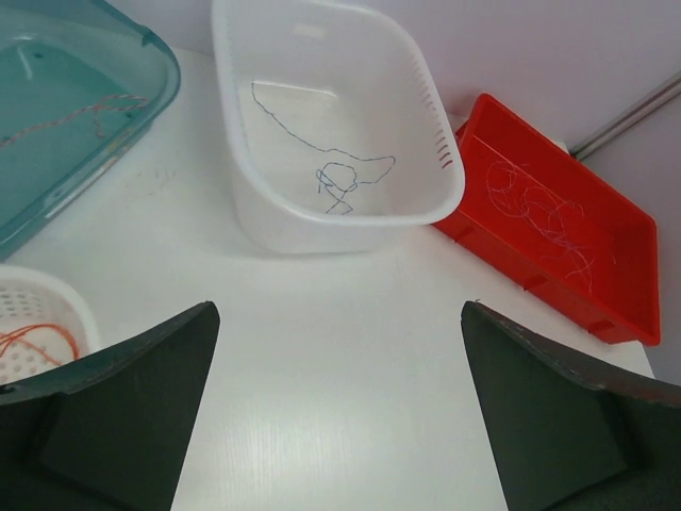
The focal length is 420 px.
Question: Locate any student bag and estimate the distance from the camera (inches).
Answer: I can't see the student bag here.

Question: How far off is point (x=86, y=427) from whoever took this picture?
Answer: 3.0 in

